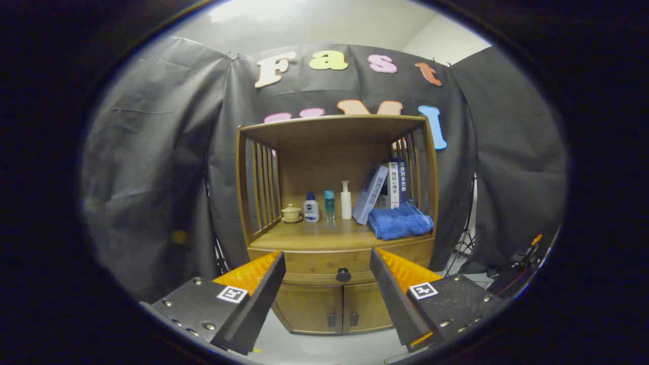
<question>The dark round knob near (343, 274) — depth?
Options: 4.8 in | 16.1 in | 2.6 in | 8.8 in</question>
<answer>16.1 in</answer>
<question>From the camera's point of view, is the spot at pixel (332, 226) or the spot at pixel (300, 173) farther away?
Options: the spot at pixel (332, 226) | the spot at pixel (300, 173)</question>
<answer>the spot at pixel (300, 173)</answer>
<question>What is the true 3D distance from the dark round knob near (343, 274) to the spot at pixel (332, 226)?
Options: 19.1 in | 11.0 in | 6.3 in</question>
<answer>11.0 in</answer>
